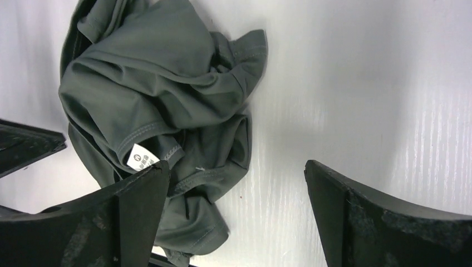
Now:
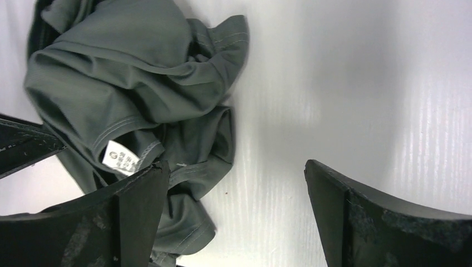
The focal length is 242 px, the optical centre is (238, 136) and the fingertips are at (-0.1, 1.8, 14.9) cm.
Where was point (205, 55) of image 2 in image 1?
[225, 66]
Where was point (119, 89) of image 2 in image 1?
[145, 96]
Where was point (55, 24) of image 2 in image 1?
[88, 34]
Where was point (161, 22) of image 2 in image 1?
[186, 35]
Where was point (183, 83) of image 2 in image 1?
[205, 92]
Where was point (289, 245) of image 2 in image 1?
[301, 249]
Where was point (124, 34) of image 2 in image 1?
[152, 45]
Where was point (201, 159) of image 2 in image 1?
[219, 164]
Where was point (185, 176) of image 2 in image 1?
[203, 180]
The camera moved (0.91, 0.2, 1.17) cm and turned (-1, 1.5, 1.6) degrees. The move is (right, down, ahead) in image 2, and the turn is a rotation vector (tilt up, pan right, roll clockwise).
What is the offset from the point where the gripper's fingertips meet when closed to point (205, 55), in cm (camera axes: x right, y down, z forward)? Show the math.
Same point in image 1: (225, 66)
Lens distortion: small
With the camera's turn undone = (225, 66) rotated by (1, -1.5, -1.6) degrees = (217, 62)
Parallax in x = 217 - 205 = 12 px
Pixels from centre = 217 - 238 = -21 px
Depth = (focal length · move right - pixels from centre · move ahead) / parallax = (242 · 0.91 - (-21) · 1.17) / 12 = (220.22 - (-24.57)) / 12 = 244.79 / 12 = 20.4 cm
Right of the camera = (x - centre x) · depth / focal length = (205 - 238) · 20.4 / 242 = -2.8 cm
Down from the camera = (y - centre y) · depth / focal length = (55 - 136) · 20.4 / 242 = -6.8 cm
Offset = (right, down, depth) - fingertips = (-2.8, -6.8, 20.4) - (-0.1, 1.8, 14.9) = (-2.7, -8.6, 5.5) cm
Between the fingers? no
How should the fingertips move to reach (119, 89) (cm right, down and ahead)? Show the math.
Same point in image 1: (145, 96)
Lens distortion: small
With the camera's turn undone = (145, 96) rotated by (1, -1.5, -1.6) degrees = (136, 94)
Parallax in x = 136 - 119 = 17 px
Pixels from centre = 136 - 238 = -102 px
Depth = (focal length · move right - pixels from centre · move ahead) / parallax = (242 · 0.91 - (-102) · 1.17) / 17 = (220.22 - (-119.34)) / 17 = 339.56 / 17 = 20.0 cm
Right of the camera = (x - centre x) · depth / focal length = (119 - 238) · 20.0 / 242 = -9.8 cm
Down from the camera = (y - centre y) · depth / focal length = (89 - 136) · 20.0 / 242 = -3.9 cm
Offset = (right, down, depth) - fingertips = (-9.8, -3.9, 20.0) - (-0.1, 1.8, 14.9) = (-9.7, -5.7, 5.1) cm
Between the fingers? no
